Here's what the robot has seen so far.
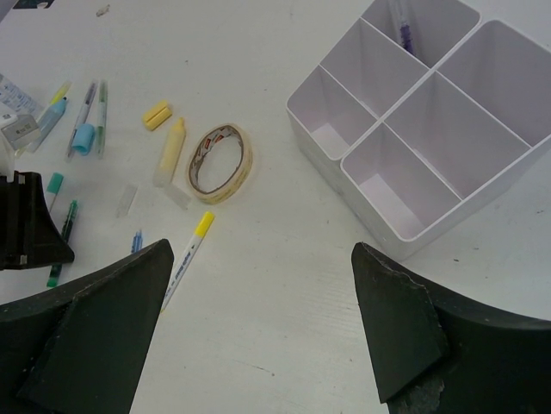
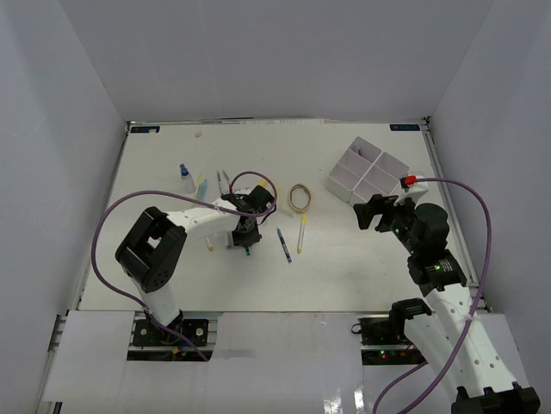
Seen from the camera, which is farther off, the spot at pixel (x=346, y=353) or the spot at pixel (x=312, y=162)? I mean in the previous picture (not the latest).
That's the spot at pixel (x=312, y=162).
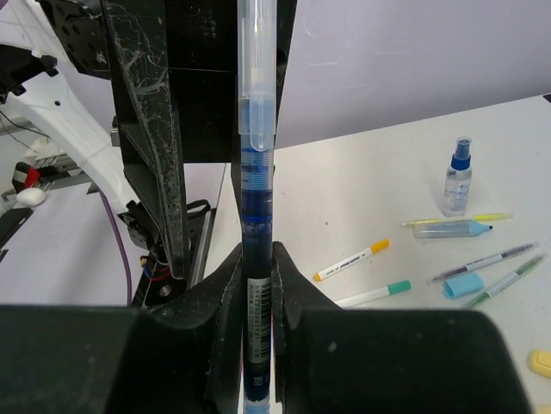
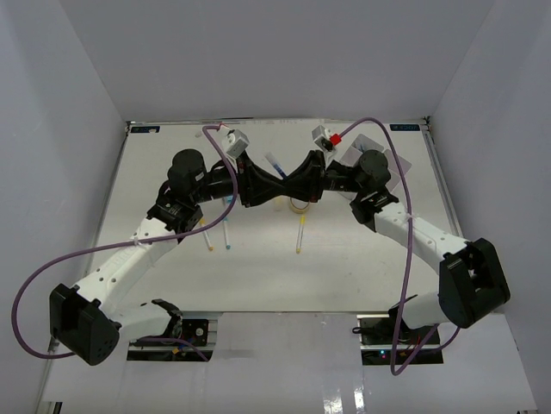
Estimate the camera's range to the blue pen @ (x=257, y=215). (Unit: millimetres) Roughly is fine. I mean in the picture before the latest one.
Somewhere near 101mm.
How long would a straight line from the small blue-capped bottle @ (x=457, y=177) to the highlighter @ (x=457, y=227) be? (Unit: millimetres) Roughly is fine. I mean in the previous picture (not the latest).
It comes to 75mm.
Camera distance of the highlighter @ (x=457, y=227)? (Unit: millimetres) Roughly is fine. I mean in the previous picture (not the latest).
Estimated at 483mm.
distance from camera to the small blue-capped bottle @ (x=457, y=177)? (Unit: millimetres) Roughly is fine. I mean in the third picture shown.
Somewhere near 458mm.
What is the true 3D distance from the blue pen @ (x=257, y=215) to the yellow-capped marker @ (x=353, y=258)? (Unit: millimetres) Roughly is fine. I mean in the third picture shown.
That's roughly 419mm.
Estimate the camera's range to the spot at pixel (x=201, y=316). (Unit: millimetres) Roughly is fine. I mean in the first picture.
The depth is 350mm.
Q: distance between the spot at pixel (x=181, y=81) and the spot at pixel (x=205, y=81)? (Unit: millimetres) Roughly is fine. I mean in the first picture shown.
About 42mm.
